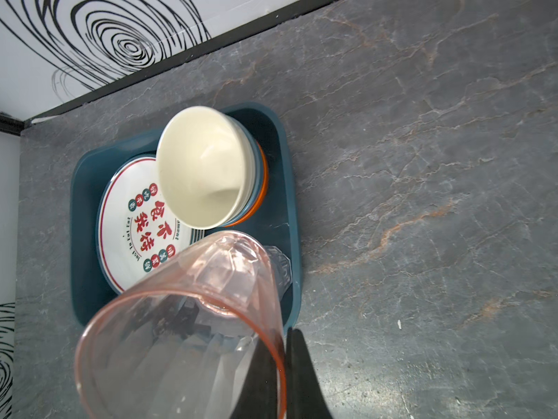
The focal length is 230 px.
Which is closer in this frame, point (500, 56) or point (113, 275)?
point (500, 56)

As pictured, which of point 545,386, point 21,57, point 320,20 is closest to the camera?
point 545,386

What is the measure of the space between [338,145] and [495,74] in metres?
0.17

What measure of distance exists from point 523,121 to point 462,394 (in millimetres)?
264

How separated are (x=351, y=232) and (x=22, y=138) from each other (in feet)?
2.52

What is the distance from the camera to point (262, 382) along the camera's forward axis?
0.215 feet

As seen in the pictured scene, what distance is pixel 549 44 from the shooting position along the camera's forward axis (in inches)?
9.06

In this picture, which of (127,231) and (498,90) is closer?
(498,90)

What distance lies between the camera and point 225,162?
27.9cm

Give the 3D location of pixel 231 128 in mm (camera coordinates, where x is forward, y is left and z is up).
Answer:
(212, 44, 69)

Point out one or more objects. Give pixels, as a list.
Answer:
- pink translucent tumbler (176, 326)

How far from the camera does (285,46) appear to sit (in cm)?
33.0

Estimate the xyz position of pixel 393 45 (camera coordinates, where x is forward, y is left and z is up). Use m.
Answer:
(0.280, -0.139, 0.185)

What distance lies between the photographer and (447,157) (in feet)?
0.83

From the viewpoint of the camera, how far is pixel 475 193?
0.24 m

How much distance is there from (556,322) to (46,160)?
2.777ft

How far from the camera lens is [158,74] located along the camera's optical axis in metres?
0.41

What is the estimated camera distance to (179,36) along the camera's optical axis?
40.0 centimetres
